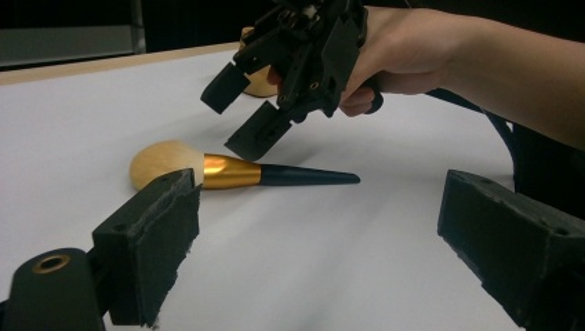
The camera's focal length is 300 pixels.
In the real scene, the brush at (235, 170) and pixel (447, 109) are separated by 42.7 cm, point to point.
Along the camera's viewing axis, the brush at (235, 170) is 24.2 cm out.
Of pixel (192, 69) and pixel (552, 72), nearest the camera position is pixel (552, 72).
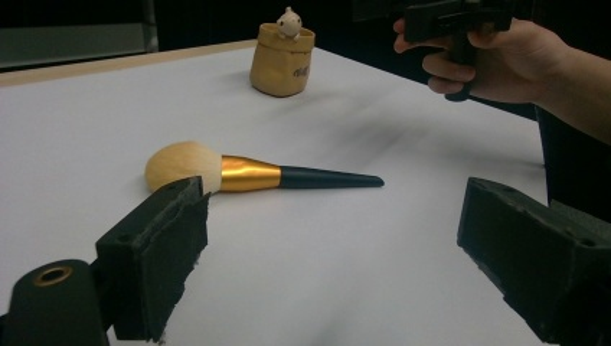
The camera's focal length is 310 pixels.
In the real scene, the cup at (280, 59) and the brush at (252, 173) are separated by 20.2 cm, point to point.
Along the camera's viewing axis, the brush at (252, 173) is 24.3 cm out.
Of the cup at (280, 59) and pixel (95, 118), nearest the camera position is pixel (95, 118).
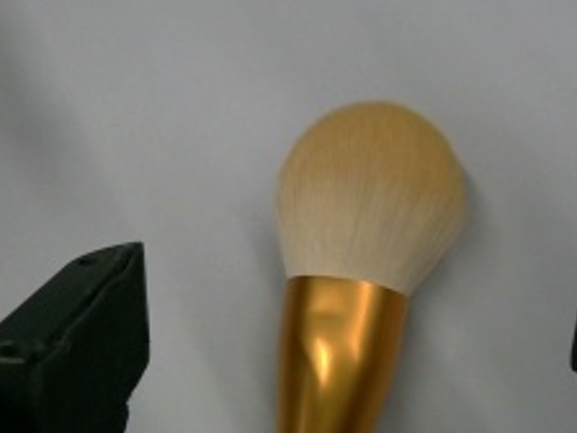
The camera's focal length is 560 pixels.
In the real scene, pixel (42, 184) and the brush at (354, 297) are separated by 10.4 cm, point to point.
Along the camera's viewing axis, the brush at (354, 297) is 12.6 cm out.
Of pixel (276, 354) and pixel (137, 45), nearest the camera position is pixel (276, 354).
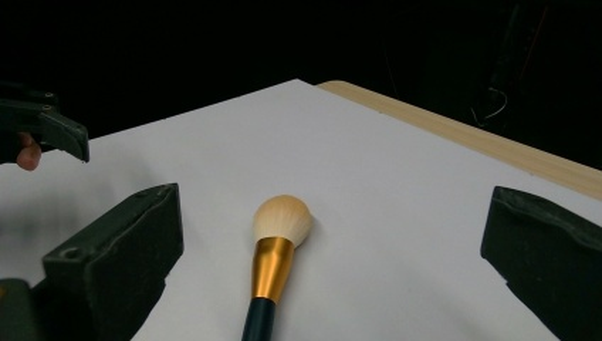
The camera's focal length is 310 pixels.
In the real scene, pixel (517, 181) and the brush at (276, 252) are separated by 24.8 cm, point to point.
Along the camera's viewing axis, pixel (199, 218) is 28.1 cm out.
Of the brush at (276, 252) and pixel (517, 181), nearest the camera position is the brush at (276, 252).
